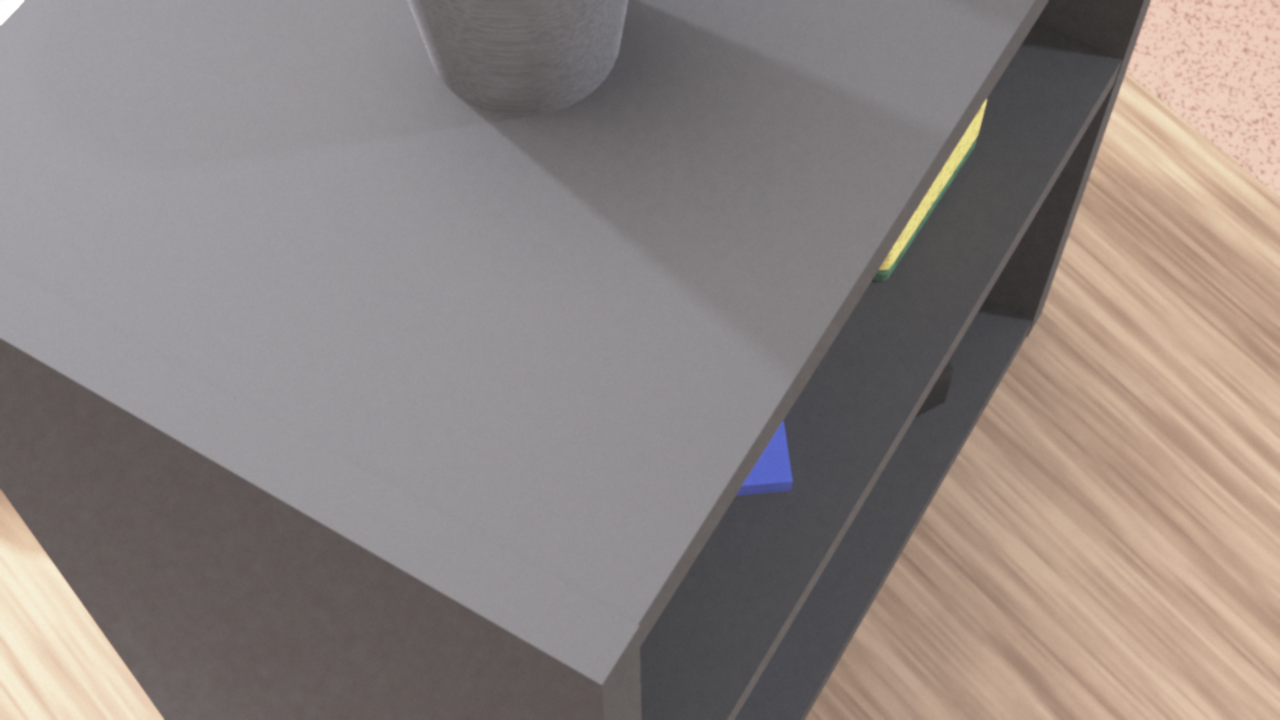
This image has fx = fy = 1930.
- Which sits in front relative to the camera, the spot at (x=937, y=479) or the spot at (x=337, y=191)?
- the spot at (x=337, y=191)
- In this picture, how far from the camera is the spot at (x=174, y=291)? (in mm) A rough figure will do.
- 428 mm
- quick check: the spot at (x=118, y=511) or the spot at (x=716, y=450) closer to cam?
- the spot at (x=716, y=450)
- Could you estimate how far the spot at (x=469, y=38) is from the camera? (in mm) A rough figure will do.
- 420 mm
- Estimate, in the real 3D scene, the distance from the spot at (x=937, y=479) to the spot at (x=716, y=450). (in mm) A rough figure will do.
- 426 mm
